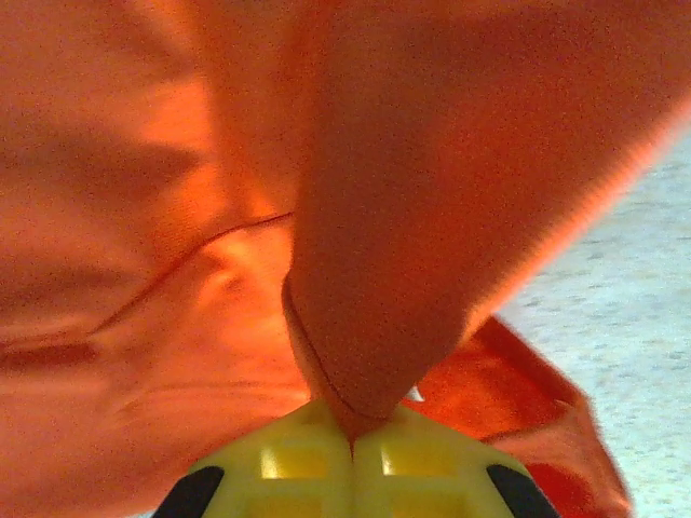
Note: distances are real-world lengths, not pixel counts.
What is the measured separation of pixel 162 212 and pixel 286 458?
108mm

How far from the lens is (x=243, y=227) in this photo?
0.157 metres

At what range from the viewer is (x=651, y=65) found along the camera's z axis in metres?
0.153

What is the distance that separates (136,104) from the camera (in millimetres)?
136

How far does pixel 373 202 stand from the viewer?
0.135m

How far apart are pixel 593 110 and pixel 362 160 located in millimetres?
88

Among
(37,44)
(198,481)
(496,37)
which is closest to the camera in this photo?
(198,481)

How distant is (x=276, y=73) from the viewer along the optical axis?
142 millimetres

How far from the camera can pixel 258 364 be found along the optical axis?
0.177 m

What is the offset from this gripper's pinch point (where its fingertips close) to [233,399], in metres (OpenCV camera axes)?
(-0.050, 0.024, 0.088)

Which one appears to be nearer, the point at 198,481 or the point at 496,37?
the point at 198,481

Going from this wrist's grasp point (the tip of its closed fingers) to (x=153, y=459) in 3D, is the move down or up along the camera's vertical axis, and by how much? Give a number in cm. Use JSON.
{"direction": "down", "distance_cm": 5.1}

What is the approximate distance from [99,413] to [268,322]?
7.8 cm

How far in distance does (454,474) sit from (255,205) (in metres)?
0.118

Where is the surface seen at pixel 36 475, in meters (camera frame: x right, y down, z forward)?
(-0.128, 0.088, 0.173)

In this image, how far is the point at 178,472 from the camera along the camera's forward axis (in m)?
0.188

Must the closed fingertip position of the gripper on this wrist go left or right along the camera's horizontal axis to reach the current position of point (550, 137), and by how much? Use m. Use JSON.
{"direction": "right", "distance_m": 0.071}

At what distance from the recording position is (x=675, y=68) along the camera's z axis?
0.154 m

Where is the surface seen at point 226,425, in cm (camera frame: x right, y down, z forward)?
(-5.3, 7.1, 18.5)

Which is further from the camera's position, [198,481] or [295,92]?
[295,92]

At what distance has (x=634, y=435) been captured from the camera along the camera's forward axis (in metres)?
0.239

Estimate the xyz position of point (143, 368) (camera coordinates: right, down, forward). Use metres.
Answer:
(-0.080, 0.042, 0.166)

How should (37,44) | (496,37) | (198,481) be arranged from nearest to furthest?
(198,481) < (37,44) < (496,37)

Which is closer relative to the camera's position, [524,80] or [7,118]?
[7,118]

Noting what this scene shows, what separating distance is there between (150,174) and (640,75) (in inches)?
7.04

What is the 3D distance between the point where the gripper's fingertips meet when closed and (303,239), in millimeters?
70

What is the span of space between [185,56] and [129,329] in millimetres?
100
